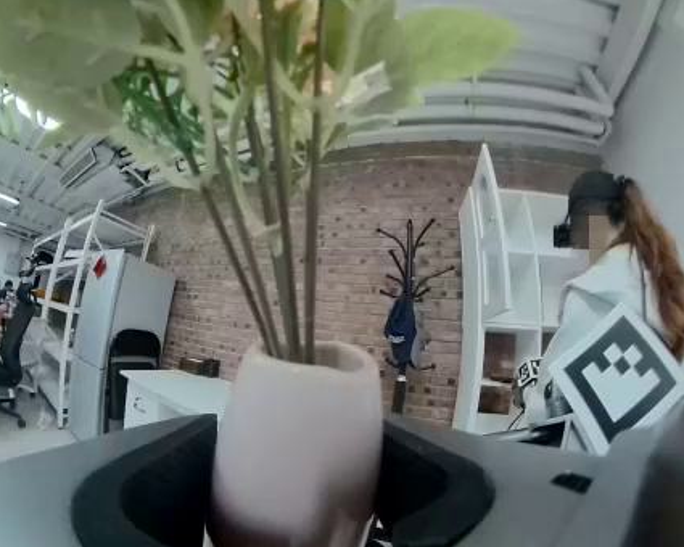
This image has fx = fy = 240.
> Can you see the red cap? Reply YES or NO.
NO.
> how far the pale pink vase at (293, 486) from pixel (78, 253)
No need to be exact. Answer in a sentence.
The actual distance between the pale pink vase at (293, 486) and pixel (78, 253) is close to 283 centimetres.
> How far away from the viewer does pixel (140, 393) sit? No need to be exact. Answer in a sentence.
The camera depth at pixel (140, 393) is 92 centimetres.
